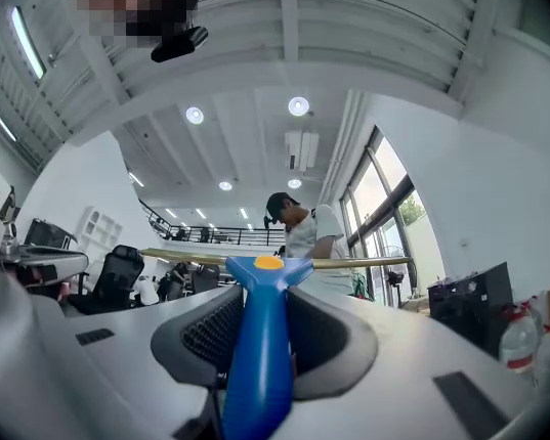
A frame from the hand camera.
**Question:** What is the distance between the camera and point <142, 182> (metres)? Number only.
**Answer:** 7.30

**Question:** What is the distance between the camera and point <253, 81> (metres)? Number only.
**Answer:** 1.05

**Question:** What is the distance between the camera and point <179, 169> (metres)? Number only.
**Answer:** 6.61

**Question:** What is the distance between the camera and point <199, 140> (metres)? Number only.
**Answer:** 5.39

**Question:** What is the distance between the camera and point <365, 96> (metres)? Number only.
**Answer:** 3.00

**Question:** What is the distance between the camera and point <352, 133> (metres)? Number only.
**Answer:** 4.06

**Question:** Tell me the distance from the viewpoint to point <366, 201>. [metres] Number only.
**Answer:** 4.51

**Question:** How far is point <365, 96> from point <366, 201> (metres)? Number only.
**Answer:** 2.99

